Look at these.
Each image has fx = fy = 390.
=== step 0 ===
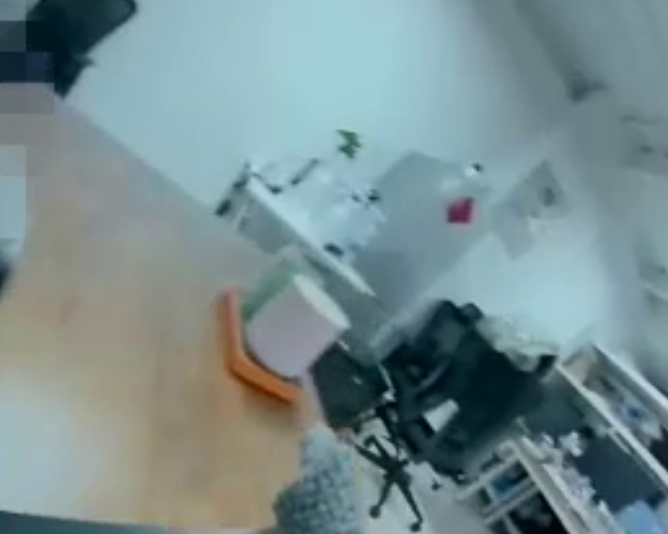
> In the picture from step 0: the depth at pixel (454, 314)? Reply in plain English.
The camera is separated from pixel (454, 314) by 2.72 m.
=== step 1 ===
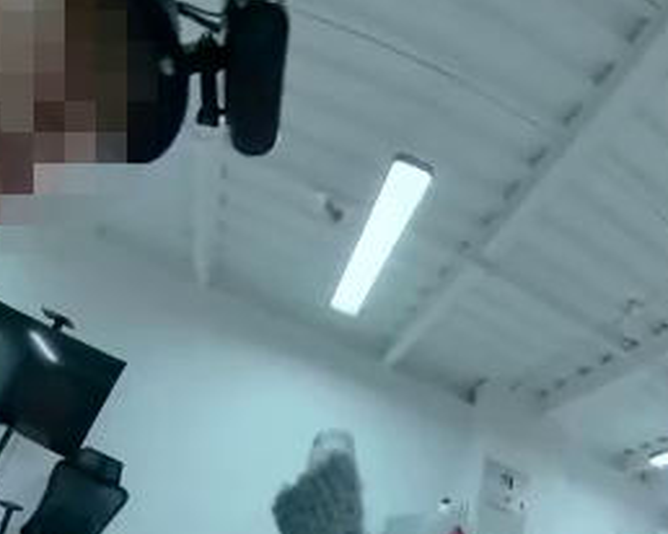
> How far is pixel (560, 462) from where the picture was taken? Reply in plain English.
The estimated depth of pixel (560, 462) from the camera is 2.94 m.
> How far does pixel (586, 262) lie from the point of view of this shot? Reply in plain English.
By my estimate, pixel (586, 262) is 2.12 m from the camera.
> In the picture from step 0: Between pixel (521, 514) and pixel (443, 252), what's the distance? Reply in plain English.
Going straight from pixel (521, 514) to pixel (443, 252) covers 2.55 m.
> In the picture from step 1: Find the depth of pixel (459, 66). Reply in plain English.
Pixel (459, 66) appears at a camera distance of 1.74 m.
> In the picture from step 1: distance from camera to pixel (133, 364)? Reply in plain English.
From the lens, pixel (133, 364) is about 2.58 m away.
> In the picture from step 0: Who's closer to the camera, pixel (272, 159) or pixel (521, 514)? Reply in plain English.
Pixel (272, 159) and pixel (521, 514) differ in depth, and the closer of them is pixel (272, 159).
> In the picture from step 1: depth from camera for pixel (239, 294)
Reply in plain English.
The estimated depth of pixel (239, 294) from the camera is 3.25 m.
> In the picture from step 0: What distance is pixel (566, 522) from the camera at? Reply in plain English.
Looking through the camera, pixel (566, 522) is about 1.76 m away.
